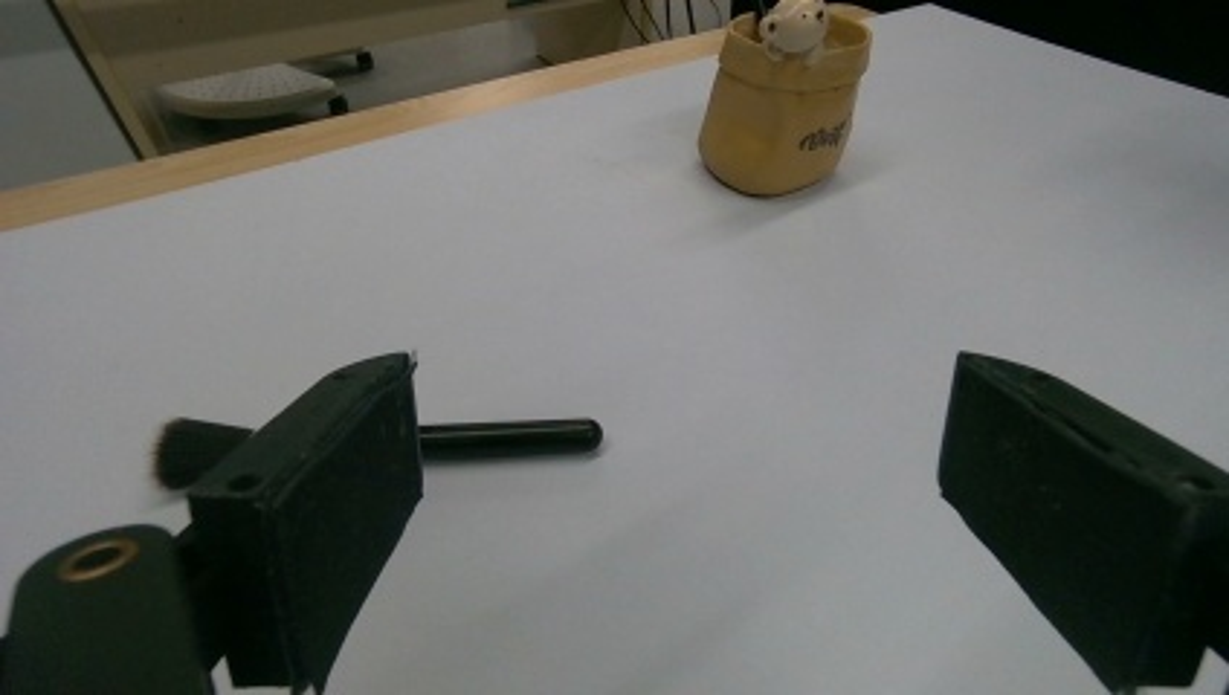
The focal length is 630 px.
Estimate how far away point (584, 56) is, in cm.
184.7
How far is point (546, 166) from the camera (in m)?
0.37
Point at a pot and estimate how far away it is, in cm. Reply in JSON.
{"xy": [784, 102], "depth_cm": 31.2}
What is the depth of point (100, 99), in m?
1.10
